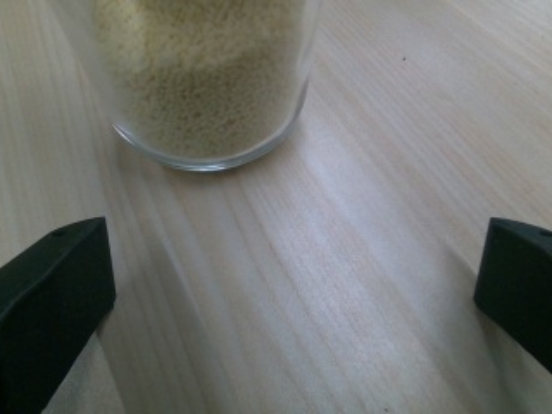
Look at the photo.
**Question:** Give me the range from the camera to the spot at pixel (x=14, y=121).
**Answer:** 6.3 inches.

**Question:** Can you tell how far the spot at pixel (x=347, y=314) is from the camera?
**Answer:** 5.0 inches or so.

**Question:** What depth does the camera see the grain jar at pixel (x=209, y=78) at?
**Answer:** Roughly 4.2 inches from the viewpoint.

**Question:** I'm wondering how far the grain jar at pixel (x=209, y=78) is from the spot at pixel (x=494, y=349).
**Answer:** ~4.9 inches

